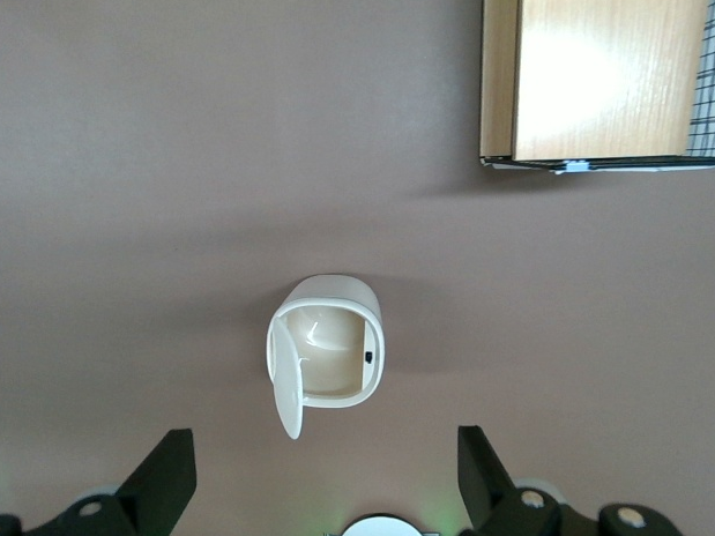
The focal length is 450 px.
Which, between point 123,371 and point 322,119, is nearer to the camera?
point 322,119

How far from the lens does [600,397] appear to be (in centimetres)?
64.3

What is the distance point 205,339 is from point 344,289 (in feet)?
0.83

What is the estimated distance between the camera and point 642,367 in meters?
0.63

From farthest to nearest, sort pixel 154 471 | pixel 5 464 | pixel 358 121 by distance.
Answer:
1. pixel 5 464
2. pixel 358 121
3. pixel 154 471

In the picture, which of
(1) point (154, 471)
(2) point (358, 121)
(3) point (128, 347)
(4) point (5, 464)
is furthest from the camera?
(4) point (5, 464)

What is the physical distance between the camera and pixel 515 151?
1.369ft

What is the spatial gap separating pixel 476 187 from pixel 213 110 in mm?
357

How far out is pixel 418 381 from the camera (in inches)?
25.65

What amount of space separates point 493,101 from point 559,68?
0.381 ft

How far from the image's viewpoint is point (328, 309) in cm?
62.4

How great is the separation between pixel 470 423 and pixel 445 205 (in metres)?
0.33

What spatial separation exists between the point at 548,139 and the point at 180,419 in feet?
2.09

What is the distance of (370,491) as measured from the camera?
0.70 m

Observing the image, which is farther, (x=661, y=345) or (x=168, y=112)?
(x=661, y=345)

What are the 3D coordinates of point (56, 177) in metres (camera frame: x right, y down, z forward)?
(-0.414, -0.125, 0.607)

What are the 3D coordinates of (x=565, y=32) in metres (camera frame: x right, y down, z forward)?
(0.184, -0.208, 0.391)

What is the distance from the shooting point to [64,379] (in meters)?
0.68

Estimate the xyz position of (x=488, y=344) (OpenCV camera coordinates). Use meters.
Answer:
(0.186, 0.110, 0.633)

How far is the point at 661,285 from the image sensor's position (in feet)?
1.97

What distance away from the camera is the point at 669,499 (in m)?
0.68

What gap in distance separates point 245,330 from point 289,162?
0.818ft

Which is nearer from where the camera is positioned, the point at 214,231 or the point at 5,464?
the point at 214,231
